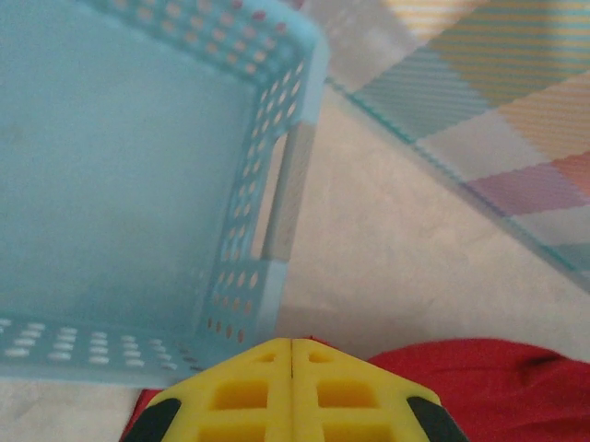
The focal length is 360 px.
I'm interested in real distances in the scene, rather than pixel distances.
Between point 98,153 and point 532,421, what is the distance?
0.425m

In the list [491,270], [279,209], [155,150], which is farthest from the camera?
[491,270]

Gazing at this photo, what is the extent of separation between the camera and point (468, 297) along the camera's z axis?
37.8cm

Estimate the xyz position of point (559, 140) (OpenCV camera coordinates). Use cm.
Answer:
(23.2, -7.1, 30.9)

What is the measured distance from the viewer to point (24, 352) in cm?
14.3

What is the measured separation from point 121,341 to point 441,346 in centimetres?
27.1

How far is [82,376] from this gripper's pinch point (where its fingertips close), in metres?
0.096

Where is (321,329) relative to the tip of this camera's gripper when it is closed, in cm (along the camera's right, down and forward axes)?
(2.4, 5.0, 19.6)

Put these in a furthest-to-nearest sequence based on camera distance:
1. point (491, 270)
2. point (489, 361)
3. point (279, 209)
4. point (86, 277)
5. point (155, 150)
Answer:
point (491, 270), point (489, 361), point (155, 150), point (86, 277), point (279, 209)

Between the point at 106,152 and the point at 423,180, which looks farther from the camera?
the point at 423,180

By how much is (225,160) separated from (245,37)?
8.2cm

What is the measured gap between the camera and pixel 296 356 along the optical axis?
0.078 metres

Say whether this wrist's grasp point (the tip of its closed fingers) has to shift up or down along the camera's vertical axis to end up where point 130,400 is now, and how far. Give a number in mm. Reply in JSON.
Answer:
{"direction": "down", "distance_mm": 74}

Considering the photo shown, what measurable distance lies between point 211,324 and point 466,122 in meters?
0.280

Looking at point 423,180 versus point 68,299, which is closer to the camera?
point 68,299

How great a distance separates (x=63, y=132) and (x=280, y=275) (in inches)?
6.17

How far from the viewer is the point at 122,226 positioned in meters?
0.225

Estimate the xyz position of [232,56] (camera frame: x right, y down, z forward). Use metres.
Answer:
(-0.039, -0.114, 0.247)

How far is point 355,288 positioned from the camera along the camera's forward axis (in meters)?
0.309

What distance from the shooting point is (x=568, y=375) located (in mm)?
337

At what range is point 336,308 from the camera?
0.977 ft

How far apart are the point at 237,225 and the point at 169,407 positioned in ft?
0.579

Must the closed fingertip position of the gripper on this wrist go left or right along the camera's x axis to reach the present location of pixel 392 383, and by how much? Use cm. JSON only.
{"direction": "right", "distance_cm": 1.8}

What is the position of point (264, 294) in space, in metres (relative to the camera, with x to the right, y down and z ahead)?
(-0.013, 0.036, 0.179)

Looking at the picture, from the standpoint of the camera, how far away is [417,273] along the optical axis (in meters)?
0.345

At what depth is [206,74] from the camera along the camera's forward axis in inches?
10.22
